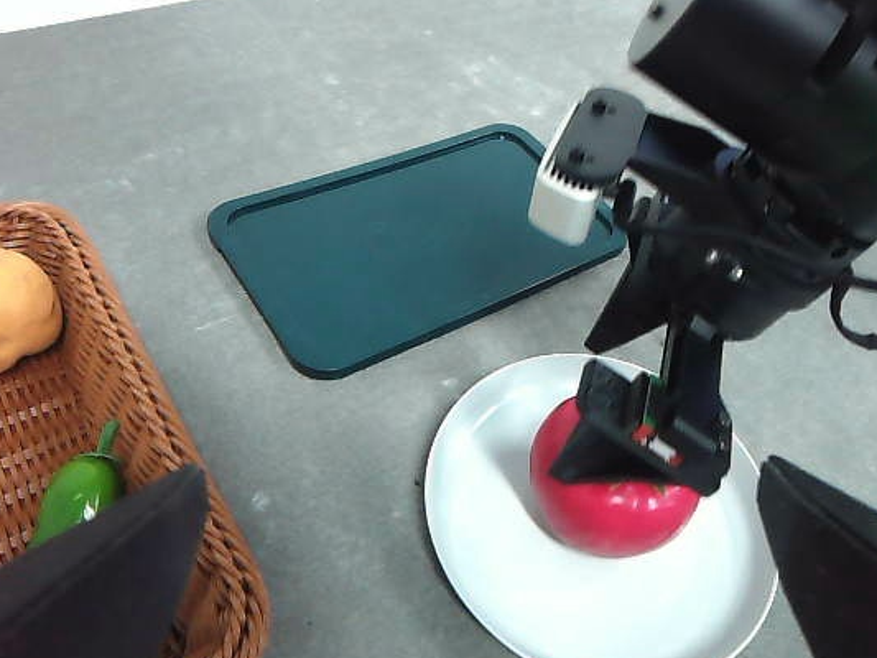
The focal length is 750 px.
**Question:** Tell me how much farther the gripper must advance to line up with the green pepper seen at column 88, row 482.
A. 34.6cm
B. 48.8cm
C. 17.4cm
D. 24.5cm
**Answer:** C

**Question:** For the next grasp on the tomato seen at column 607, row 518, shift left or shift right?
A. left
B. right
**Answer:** B

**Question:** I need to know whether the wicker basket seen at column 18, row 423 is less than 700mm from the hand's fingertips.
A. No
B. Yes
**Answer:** B

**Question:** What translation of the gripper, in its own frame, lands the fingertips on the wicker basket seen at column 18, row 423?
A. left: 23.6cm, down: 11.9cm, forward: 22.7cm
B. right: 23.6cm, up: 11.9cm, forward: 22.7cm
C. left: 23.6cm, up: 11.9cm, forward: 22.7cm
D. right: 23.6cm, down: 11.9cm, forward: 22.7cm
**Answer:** A

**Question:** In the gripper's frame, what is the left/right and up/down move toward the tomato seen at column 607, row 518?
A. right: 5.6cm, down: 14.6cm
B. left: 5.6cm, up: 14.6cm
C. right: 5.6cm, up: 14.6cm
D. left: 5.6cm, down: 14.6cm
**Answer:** A

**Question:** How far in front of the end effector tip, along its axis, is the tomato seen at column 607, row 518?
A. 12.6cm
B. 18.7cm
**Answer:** B

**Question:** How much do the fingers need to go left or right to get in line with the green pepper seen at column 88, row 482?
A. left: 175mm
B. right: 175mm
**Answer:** A

